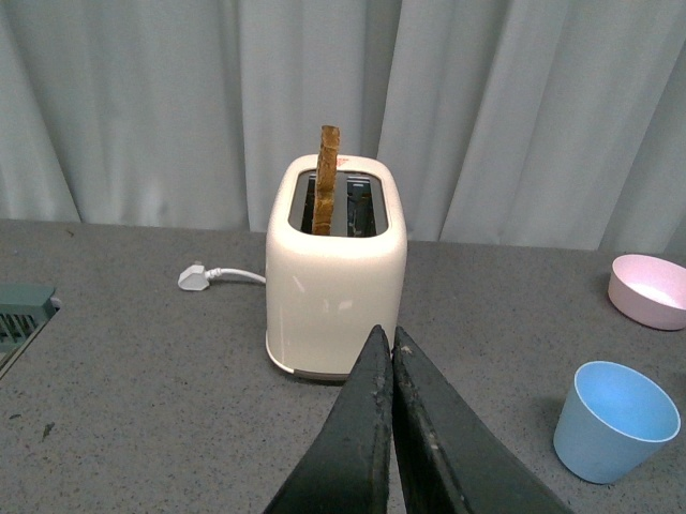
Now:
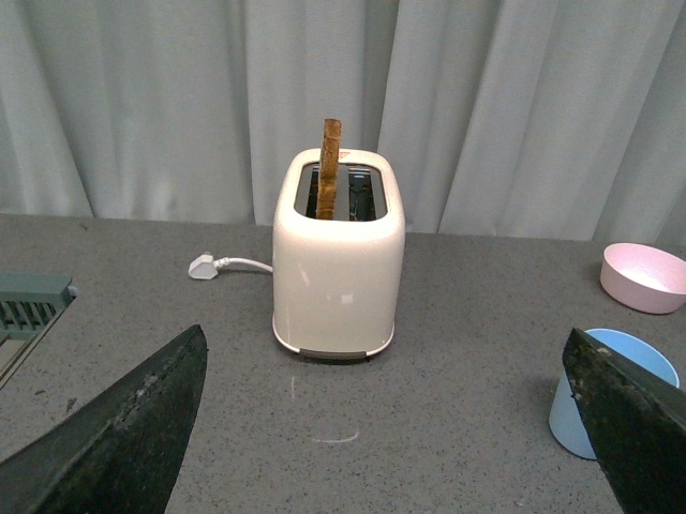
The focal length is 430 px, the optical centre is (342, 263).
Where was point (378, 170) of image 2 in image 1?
[379, 179]
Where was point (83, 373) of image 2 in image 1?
[62, 394]
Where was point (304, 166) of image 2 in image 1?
[301, 174]
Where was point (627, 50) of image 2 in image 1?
[640, 54]
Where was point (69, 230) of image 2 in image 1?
[54, 236]
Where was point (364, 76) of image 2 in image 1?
[364, 78]
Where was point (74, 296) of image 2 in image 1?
[57, 307]
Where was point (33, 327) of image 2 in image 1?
[14, 339]
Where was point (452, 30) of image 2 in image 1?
[457, 31]
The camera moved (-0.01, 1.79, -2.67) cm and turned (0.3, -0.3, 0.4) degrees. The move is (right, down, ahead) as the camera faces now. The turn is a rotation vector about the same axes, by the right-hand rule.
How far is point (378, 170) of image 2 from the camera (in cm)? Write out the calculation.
Match in image 1: (379, 179)
Lens distortion: small
Corrected for the turn = (379, 179) rotated by (-0.3, 0.3, -0.4) degrees = (381, 181)
Shift in y = 181 - 170 = 11 px
Pixels from centre = 181 - 263 = -82 px
Depth = (focal length * move down - pixels from centre * move ahead) / shift = (430 * 1.79 - (-82) * (-2.67)) / 11 = (769.7 - 218.94) / 11 = 550.76 / 11 = 50.1 cm
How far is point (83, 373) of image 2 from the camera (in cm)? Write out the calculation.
Match in image 1: (62, 394)
Lens distortion: small
Corrected for the turn = (62, 394) rotated by (-0.3, 0.3, -0.4) degrees = (66, 398)
Shift in y = 398 - 373 = 25 px
Pixels from centre = 398 - 263 = 135 px
Depth = (focal length * move down - pixels from centre * move ahead) / shift = (430 * 1.79 - 135 * (-2.67)) / 25 = (769.7 - (-360.45)) / 25 = 1130.15 / 25 = 45.2 cm
